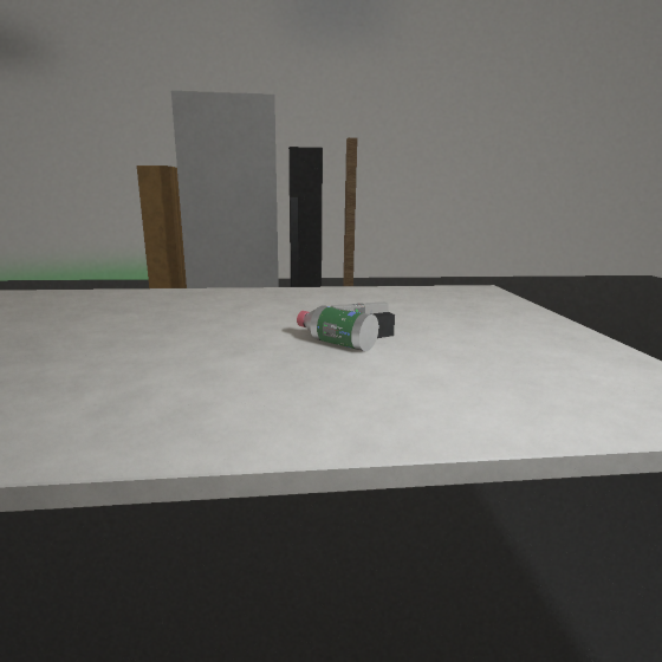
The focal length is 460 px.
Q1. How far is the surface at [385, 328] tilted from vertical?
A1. about 0°

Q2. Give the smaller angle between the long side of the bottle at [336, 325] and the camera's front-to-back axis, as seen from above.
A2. about 55°

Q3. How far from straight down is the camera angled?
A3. about 73°

